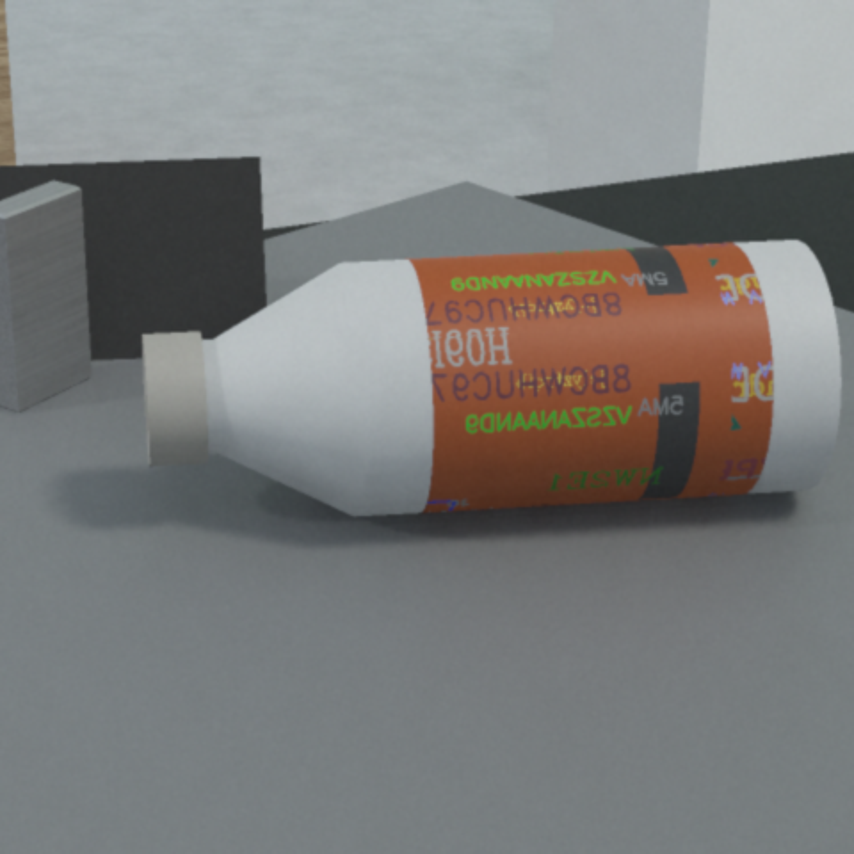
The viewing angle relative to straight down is 65 degrees.
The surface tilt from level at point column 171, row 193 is 61 degrees.
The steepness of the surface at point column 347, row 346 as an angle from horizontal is 52 degrees.
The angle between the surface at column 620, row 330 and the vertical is 44 degrees.
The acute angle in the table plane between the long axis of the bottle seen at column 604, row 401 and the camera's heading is 80 degrees.
